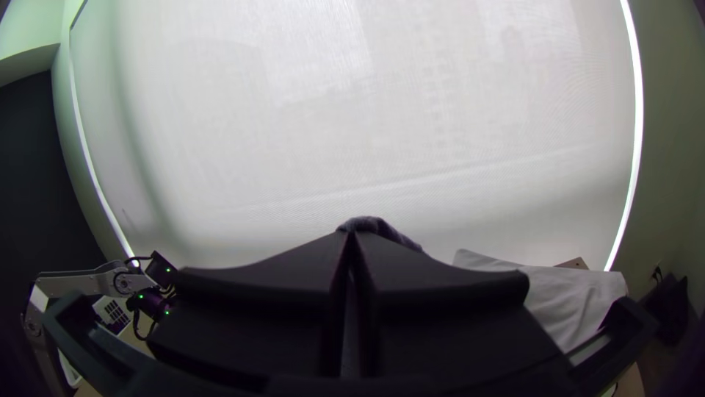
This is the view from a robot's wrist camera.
Estimate the camera's range to pixel (288,117). Report lengths in inches.
17.5 inches
What's the camera depth reading for pixel (559,81)? Report lengths in inches.
13.2 inches
Estimate the true distance between pixel (253,186) and pixel (507,163). Report lengths in inches.
20.1 inches
Which would the camera see as farther away: pixel (178,262) or pixel (313,31)?
pixel (178,262)
How far is pixel (354,151) from me, looking through this camera? Report lengths in inches.
17.6 inches
Give me the depth of pixel (507,163). Report lengths in inches.
16.0 inches
How far does the camera sit from pixel (253,186)? Report lengths in inches.
20.0 inches
Find the distance between pixel (178,262) and pixel (354,151). Report lengths in inches.
29.2 inches
